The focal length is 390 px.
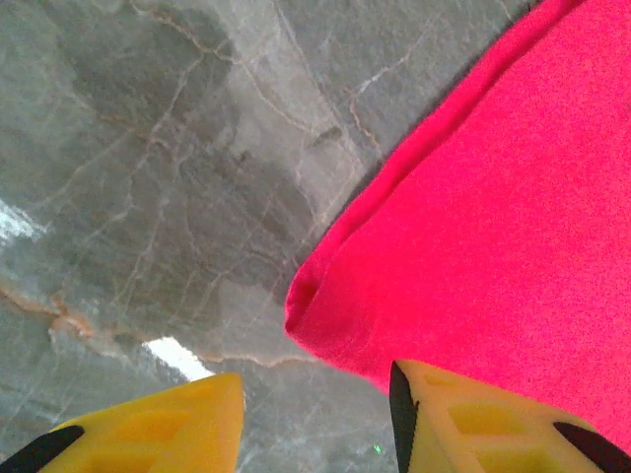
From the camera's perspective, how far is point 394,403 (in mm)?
88

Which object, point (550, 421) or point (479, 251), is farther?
point (479, 251)

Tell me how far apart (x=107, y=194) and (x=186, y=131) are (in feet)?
0.07

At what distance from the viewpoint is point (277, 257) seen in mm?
106

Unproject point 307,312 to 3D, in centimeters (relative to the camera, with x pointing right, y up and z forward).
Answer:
(-0.1, -2.2, 11.3)

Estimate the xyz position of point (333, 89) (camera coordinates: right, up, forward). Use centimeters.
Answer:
(0.6, 3.6, 9.4)

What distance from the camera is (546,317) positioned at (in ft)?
0.48

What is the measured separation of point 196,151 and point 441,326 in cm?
9.8

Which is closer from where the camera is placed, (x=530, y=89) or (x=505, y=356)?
(x=530, y=89)

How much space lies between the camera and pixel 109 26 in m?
0.07

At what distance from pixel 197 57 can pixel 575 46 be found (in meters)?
0.11

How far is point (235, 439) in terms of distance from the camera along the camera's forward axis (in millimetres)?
87

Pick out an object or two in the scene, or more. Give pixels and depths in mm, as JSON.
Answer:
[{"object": "t-shirt", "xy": [493, 227], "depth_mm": 125}]

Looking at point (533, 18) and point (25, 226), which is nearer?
point (25, 226)

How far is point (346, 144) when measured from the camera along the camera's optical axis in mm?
100

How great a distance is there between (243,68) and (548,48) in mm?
87

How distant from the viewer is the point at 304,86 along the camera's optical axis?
0.09 meters

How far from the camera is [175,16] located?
0.08 m
